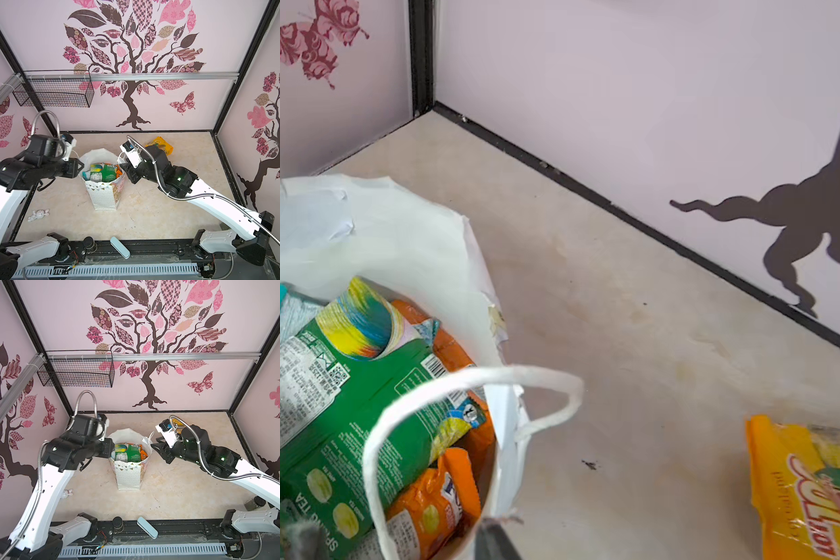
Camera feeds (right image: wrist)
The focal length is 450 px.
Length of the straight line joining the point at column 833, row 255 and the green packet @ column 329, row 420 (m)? It's about 0.564m.
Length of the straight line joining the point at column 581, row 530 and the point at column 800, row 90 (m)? It's about 0.452m.
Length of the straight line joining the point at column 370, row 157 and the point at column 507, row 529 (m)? It's about 0.541m.
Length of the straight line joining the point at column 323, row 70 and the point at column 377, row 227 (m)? It's about 0.499m.
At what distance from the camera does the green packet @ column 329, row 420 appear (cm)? The camera is 25.0cm from the green packet @ column 329, row 420.
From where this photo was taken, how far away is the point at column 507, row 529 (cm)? It's about 40.2cm away.
